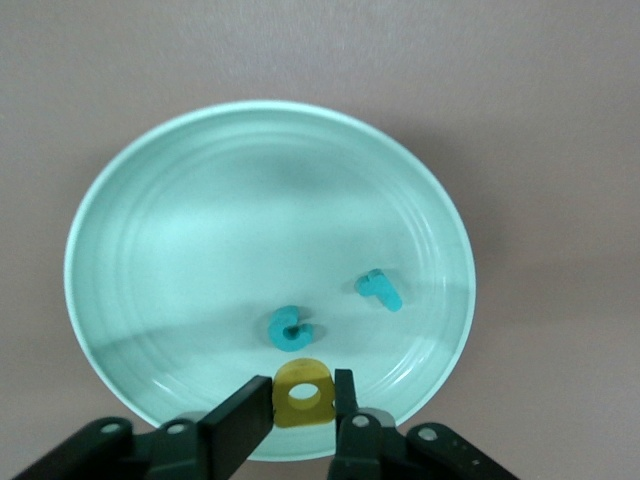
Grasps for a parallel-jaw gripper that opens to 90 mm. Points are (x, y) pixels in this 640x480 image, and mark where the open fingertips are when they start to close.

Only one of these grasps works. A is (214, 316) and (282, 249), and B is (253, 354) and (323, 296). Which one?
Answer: B

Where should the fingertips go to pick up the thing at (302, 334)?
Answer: [[247, 325], [332, 332]]

